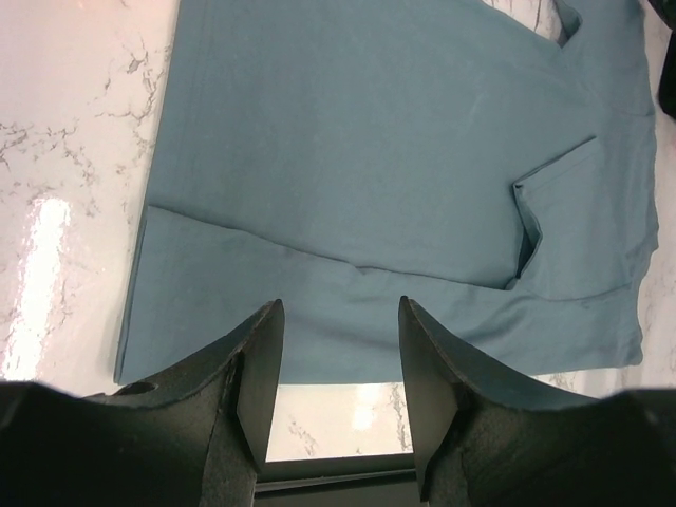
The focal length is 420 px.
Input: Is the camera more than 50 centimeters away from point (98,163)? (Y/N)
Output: N
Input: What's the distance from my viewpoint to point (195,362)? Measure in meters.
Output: 0.087 meters
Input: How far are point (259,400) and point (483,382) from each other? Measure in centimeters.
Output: 5.7 centimeters
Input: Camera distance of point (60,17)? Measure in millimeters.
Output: 253 millimeters
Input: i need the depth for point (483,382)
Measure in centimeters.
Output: 7.4 centimeters
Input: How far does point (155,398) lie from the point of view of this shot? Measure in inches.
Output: 2.5 inches
